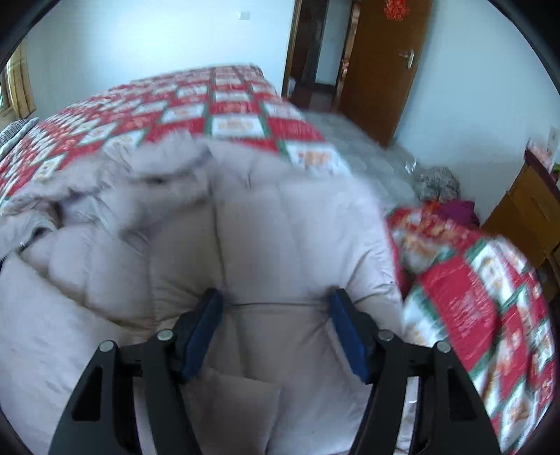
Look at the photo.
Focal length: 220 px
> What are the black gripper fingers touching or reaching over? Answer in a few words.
A pale grey cloth
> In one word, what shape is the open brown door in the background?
Rectangular
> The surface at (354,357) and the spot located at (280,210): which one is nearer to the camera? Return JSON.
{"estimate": "surface at (354,357)"}
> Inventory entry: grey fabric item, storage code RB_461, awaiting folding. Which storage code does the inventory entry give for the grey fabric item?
The storage code is RB_461.
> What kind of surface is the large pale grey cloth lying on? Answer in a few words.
A patterned, checked cover
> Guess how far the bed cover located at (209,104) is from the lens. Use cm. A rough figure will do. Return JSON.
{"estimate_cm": 35}
